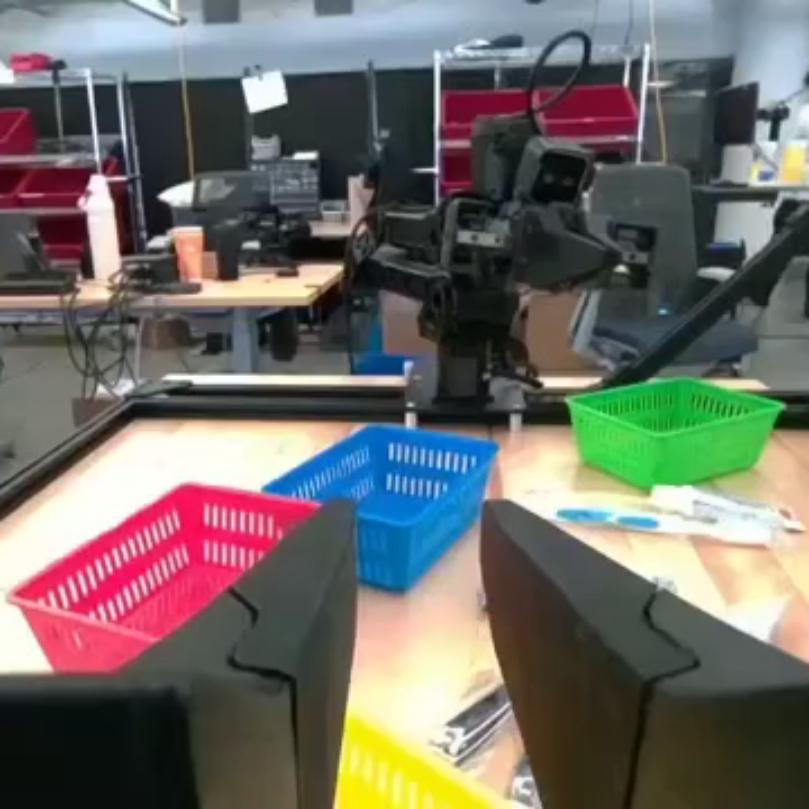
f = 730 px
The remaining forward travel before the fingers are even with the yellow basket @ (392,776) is 100 millimetres.
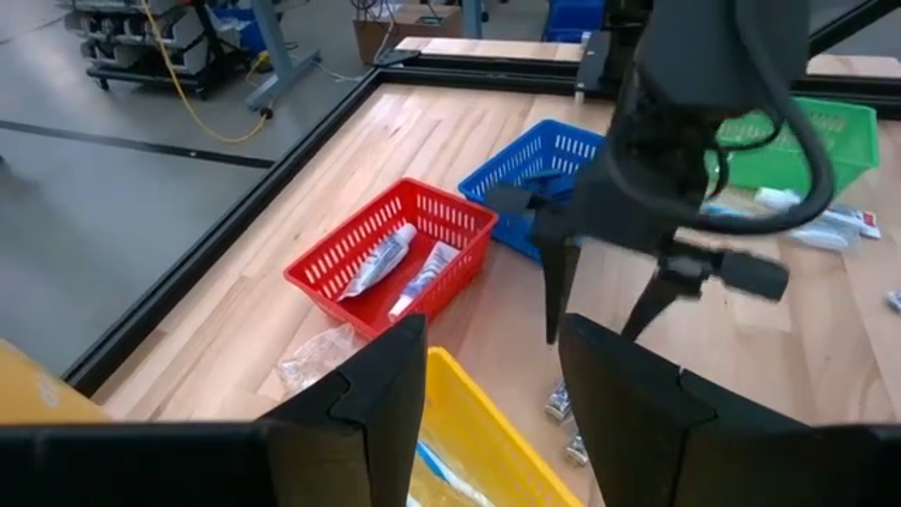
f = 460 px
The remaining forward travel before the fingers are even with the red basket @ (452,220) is 308 millimetres.
